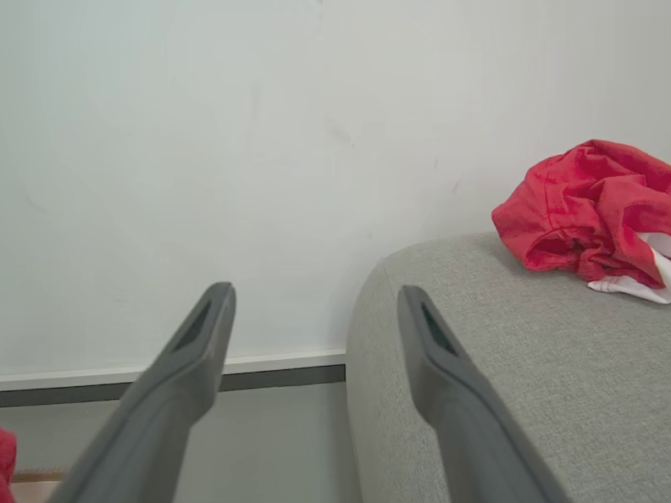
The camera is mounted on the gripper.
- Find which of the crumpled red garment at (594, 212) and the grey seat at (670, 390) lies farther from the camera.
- It would be the crumpled red garment.
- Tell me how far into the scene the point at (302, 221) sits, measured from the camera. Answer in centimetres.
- 60.0 centimetres or so.
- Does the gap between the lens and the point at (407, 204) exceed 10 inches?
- Yes
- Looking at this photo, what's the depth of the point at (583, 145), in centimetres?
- It's about 39.7 centimetres away.
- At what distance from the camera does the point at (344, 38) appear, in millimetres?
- It's roughly 501 millimetres from the lens.
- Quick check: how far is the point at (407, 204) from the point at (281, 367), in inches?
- Roughly 13.7 inches.
